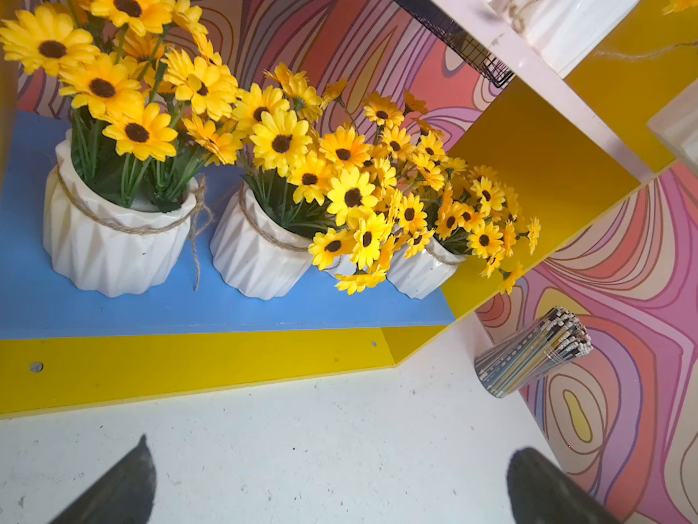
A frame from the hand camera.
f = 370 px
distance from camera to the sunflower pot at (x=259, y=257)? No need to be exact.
Approx. 12 inches.
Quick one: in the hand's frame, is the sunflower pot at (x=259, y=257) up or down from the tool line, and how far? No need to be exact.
2 inches down.
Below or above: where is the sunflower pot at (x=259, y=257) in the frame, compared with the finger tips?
Above.
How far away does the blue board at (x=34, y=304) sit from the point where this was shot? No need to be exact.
Approx. 9 inches.
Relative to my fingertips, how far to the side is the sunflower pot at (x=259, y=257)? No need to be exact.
2 inches to the left.
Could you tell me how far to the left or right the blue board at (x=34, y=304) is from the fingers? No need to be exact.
7 inches to the left.
